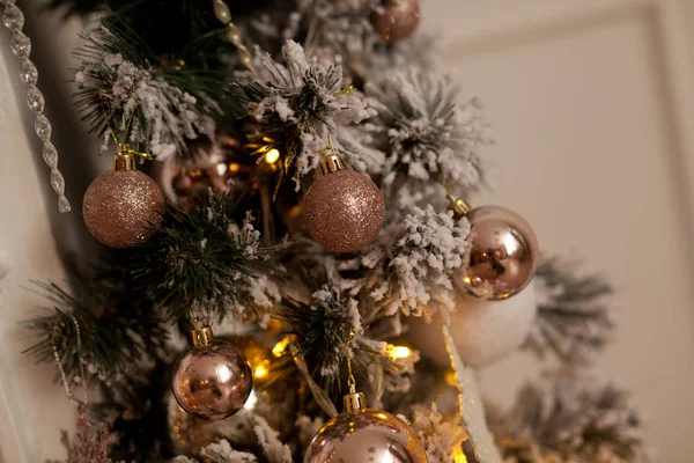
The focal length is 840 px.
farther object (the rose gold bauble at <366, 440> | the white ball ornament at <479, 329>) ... The white ball ornament.
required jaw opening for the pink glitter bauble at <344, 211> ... 5.5 cm.
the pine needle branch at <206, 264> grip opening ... 10.5 cm.
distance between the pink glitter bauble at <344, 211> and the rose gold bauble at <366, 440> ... 15.5 cm.
